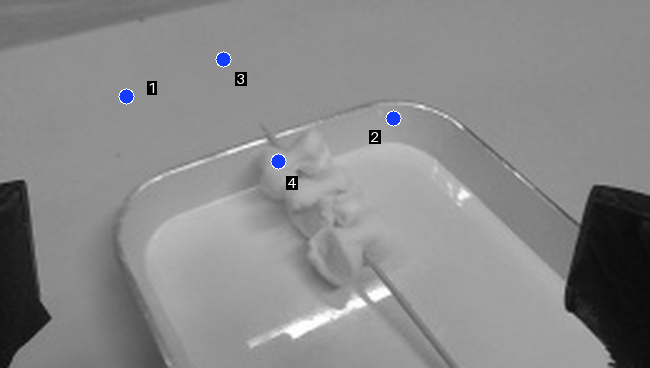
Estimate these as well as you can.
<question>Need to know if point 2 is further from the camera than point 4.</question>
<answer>Yes</answer>
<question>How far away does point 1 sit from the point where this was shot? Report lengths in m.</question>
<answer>0.243 metres</answer>
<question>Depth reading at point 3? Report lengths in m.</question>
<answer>0.275 metres</answer>
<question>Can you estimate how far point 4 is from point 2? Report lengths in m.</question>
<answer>0.066 metres</answer>
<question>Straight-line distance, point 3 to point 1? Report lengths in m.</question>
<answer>0.057 metres</answer>
